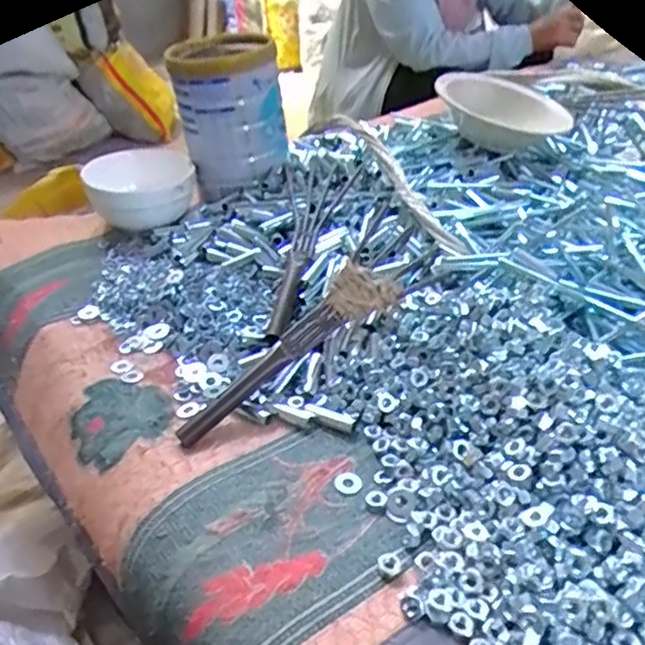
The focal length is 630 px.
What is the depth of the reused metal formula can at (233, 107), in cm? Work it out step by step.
Opposite edges: (207, 36), (246, 186)
Physical size ≈ 19.1 cm
Size in the image = √((246 − 207)² + (186 − 36)²) = 155 px
Depth = focal length × physical size / size in the image = 630 × 19.1 / 155 = 77.6 cm
